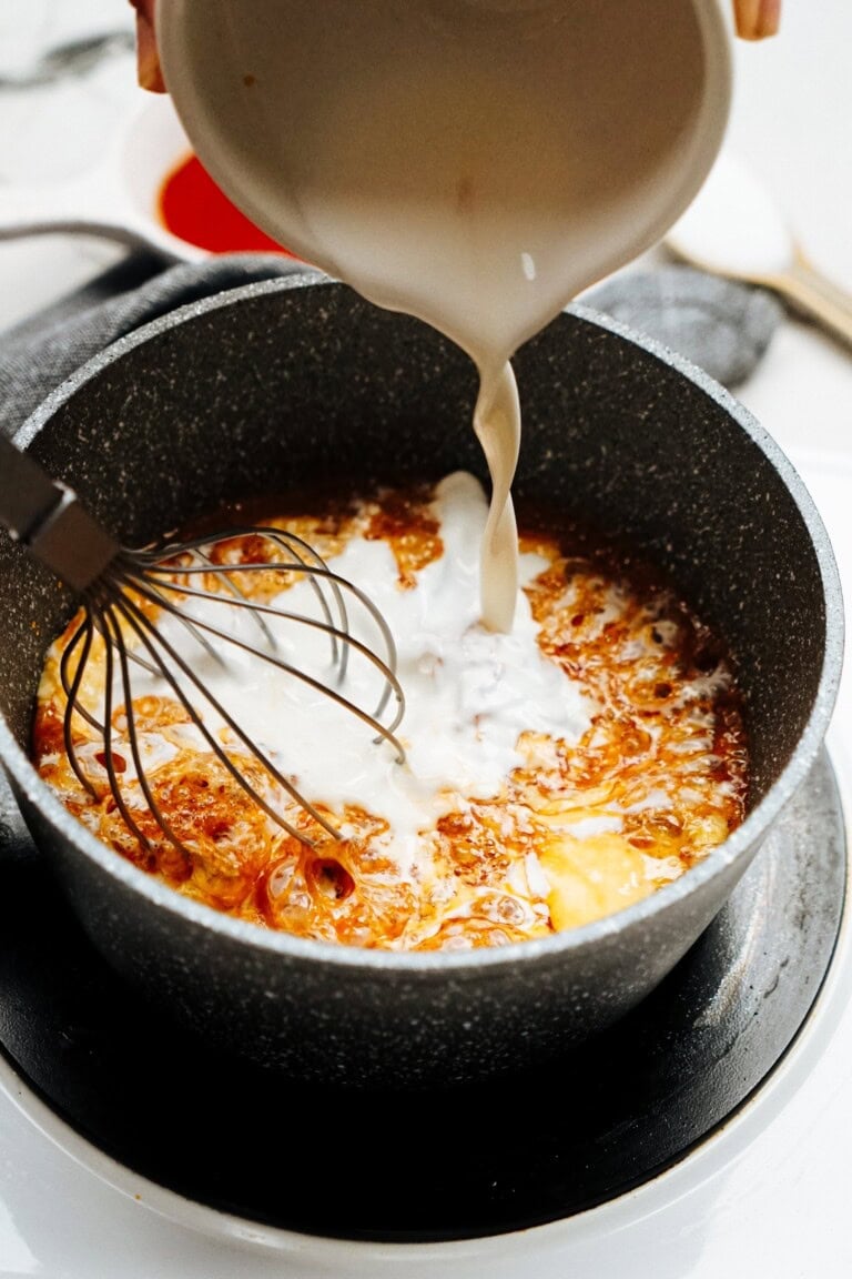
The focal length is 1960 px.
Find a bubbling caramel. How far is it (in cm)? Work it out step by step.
Pixel: (483, 741)
Edges: (69, 807), (739, 700)
Size in pixels = √((739 - 69)² + (807 - 700)²) = 678 px
Physical size ≈ 15.5 cm
Depth = focal length · physical size / size in pixels = 1960 · 15.5 / 678 = 44.8 cm
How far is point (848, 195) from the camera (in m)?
0.63
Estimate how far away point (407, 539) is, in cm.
50.0
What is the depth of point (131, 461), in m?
0.48
